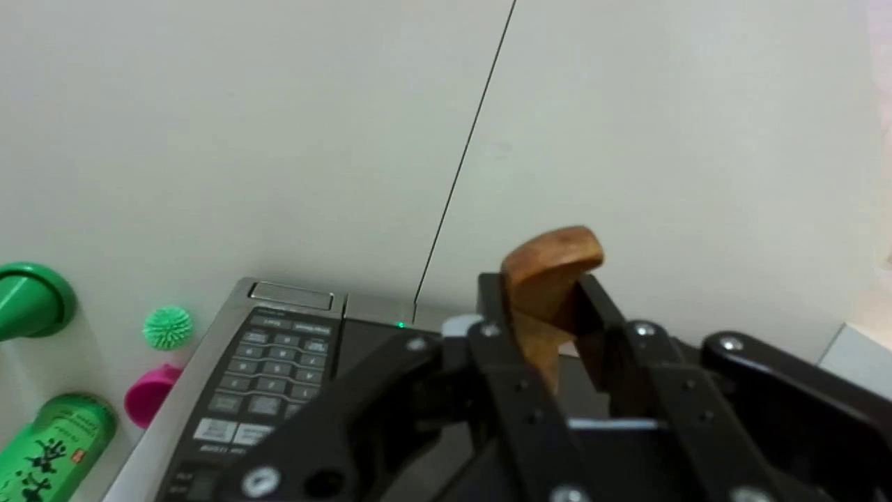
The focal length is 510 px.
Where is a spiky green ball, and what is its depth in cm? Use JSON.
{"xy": [168, 327], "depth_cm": 44.5}
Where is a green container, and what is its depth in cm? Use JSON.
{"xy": [58, 445], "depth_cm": 43.3}
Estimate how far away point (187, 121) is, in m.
0.406
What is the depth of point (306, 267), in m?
0.460
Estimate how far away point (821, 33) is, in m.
0.427
